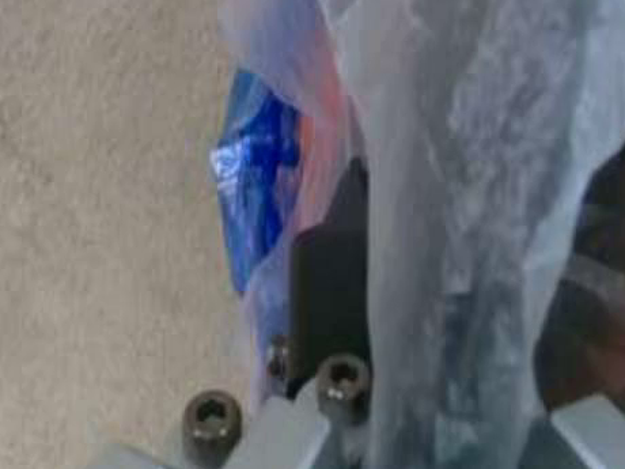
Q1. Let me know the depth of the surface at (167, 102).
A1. around 425 millimetres

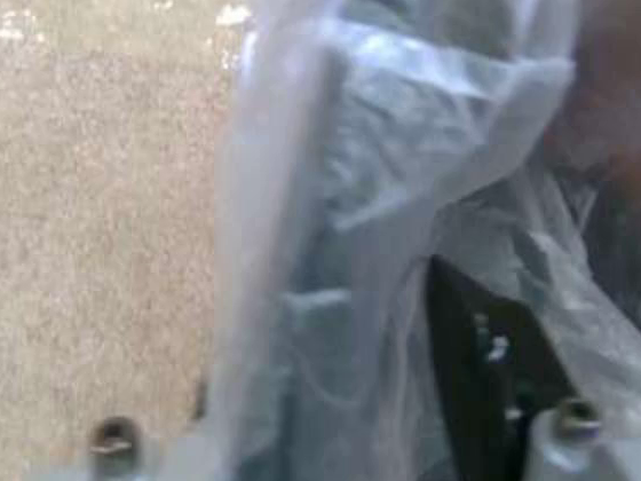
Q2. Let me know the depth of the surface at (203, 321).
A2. around 329 millimetres

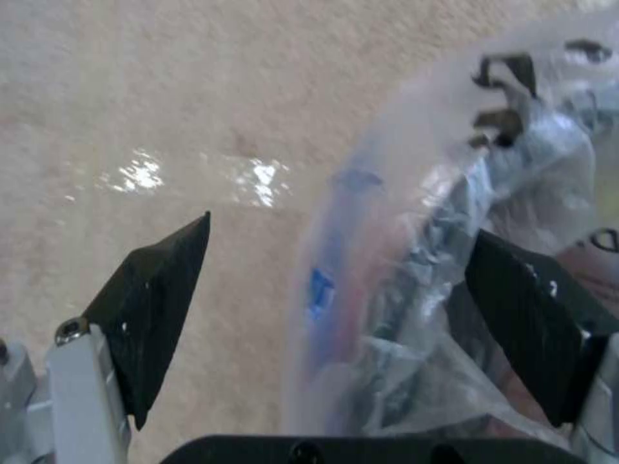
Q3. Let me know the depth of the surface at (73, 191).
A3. around 393 millimetres

